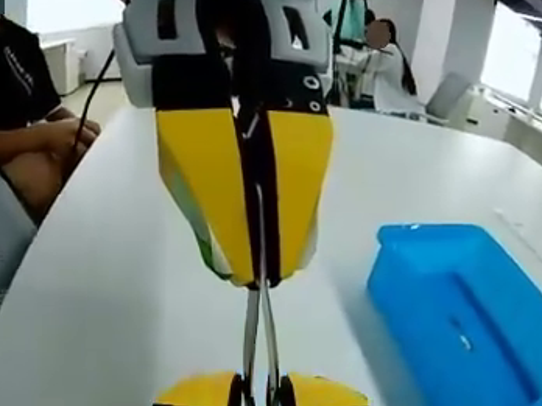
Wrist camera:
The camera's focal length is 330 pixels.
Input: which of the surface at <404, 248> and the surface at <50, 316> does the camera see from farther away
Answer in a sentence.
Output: I think the surface at <404, 248>.
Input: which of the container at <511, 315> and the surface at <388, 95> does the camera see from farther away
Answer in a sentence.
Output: I think the surface at <388, 95>.
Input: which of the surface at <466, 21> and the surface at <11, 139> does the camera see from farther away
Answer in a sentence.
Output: I think the surface at <466, 21>.
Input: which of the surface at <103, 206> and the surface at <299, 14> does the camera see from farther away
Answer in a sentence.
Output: I think the surface at <103, 206>.
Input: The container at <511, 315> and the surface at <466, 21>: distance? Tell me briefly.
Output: Estimated: 4.459 meters.
